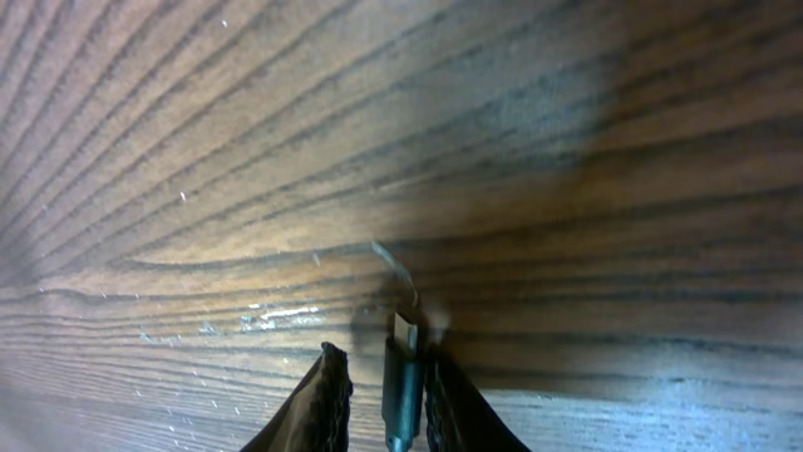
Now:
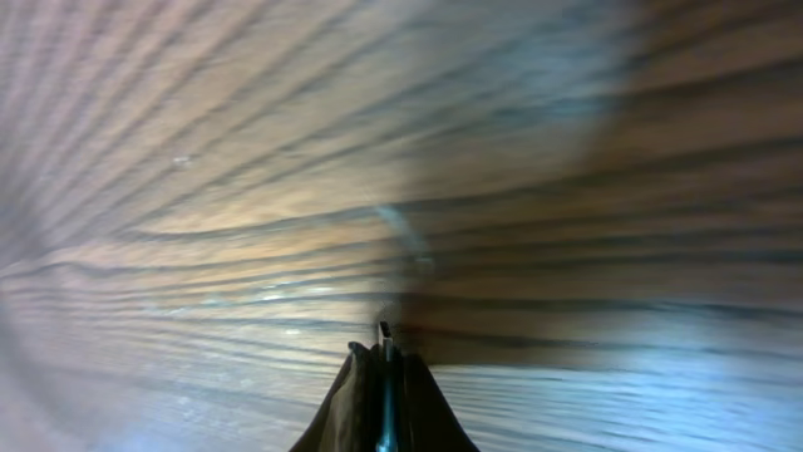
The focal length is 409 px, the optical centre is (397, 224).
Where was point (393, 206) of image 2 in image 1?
[384, 244]
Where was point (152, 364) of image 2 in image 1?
[141, 392]
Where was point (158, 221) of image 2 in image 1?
[156, 252]
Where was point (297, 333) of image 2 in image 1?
[290, 361]
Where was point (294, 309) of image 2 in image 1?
[287, 338]
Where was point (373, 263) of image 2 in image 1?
[364, 296]
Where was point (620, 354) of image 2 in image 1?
[595, 383]
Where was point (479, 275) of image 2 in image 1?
[464, 309]
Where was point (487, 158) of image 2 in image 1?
[470, 204]
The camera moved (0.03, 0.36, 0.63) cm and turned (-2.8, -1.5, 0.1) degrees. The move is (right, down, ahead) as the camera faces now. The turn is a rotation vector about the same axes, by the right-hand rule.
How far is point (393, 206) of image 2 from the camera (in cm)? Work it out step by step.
Match in image 1: (384, 244)
Lens distortion: small
With the camera's turn undone = (384, 244) rotated by (2.8, 1.5, -0.1) degrees = (395, 224)
Parallax in y = 224 - 206 = 18 px
Pixels from centre = 224 - 224 = 0 px
Depth = (focal length × move down - pixels from centre × move ahead) / parallax = (409 × 0.36 - 0 × 0.63) / 18 = (147.24 - 0) / 18 = 147.24 / 18 = 8.2 cm
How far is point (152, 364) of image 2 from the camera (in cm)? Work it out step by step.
Match in image 1: (141, 392)
Lens distortion: small
With the camera's turn undone = (141, 392) rotated by (2.8, 1.5, -0.1) degrees = (160, 367)
Parallax in x = 160 - 152 = 8 px, too small to triangulate
Depth by eye ≈ 18.7 cm
